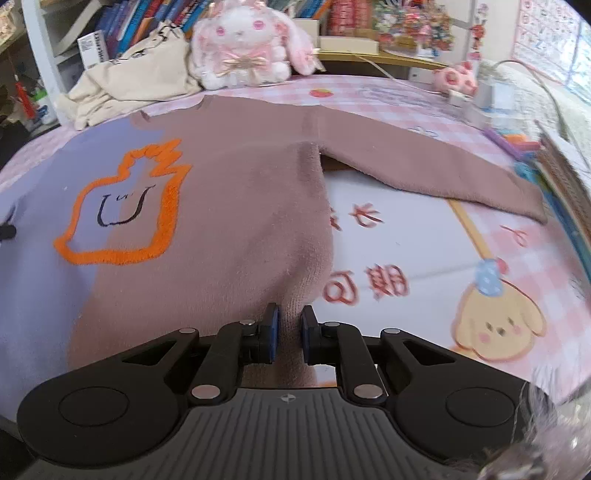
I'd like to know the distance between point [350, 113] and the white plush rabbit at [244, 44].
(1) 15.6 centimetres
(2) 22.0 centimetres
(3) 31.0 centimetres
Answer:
2
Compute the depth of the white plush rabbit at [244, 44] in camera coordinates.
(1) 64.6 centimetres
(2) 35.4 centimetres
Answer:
2
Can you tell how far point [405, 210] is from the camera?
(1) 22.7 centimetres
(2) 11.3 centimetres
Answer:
1
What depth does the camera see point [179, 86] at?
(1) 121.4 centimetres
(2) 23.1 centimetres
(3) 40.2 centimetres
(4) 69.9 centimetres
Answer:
3
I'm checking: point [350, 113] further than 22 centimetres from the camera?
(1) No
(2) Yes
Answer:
2
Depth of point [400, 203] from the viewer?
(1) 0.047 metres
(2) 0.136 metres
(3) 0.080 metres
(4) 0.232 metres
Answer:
4
